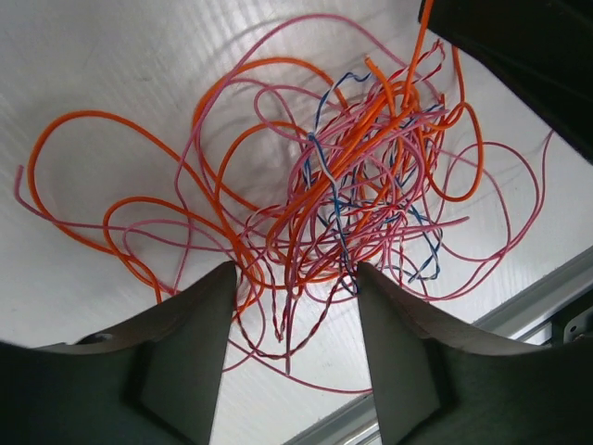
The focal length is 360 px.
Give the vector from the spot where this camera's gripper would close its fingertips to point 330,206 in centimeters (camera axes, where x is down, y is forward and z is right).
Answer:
(-2.9, 0.5, 2.1)

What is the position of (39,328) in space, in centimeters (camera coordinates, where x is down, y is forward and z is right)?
(3.8, 14.5, -9.8)

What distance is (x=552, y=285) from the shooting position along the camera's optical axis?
25.9cm

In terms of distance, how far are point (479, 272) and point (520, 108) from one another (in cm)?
9.7

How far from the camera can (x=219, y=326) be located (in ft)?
0.386

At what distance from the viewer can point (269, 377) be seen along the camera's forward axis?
20.0 cm

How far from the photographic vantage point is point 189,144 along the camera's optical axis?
0.129m

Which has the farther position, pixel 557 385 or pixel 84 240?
pixel 84 240

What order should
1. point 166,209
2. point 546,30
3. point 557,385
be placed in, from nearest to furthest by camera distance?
point 557,385, point 546,30, point 166,209

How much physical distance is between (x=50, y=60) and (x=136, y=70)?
23 millimetres

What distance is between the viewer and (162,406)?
0.072 metres

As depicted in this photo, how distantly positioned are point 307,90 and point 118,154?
71 mm

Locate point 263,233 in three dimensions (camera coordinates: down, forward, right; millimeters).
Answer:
(0, 155, -10)

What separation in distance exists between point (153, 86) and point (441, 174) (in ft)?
0.426

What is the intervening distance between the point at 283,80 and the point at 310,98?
0.013m

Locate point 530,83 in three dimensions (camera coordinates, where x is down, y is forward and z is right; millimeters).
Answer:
(-44, 102, 72)

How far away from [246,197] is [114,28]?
70mm

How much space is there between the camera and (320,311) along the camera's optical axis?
18.8cm

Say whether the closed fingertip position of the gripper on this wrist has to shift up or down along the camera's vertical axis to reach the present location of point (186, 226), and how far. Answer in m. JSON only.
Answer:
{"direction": "up", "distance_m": 0.020}

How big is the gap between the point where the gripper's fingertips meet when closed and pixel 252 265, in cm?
1.7

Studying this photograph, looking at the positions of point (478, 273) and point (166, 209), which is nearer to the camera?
point (166, 209)

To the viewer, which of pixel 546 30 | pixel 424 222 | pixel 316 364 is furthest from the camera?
pixel 316 364

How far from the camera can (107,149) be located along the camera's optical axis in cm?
12.2

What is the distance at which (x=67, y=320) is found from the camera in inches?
5.79

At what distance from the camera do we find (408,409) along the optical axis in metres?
0.078

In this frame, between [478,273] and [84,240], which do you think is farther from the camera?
[478,273]

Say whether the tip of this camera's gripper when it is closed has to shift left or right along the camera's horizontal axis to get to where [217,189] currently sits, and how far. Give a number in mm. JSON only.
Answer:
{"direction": "left", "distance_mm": 25}
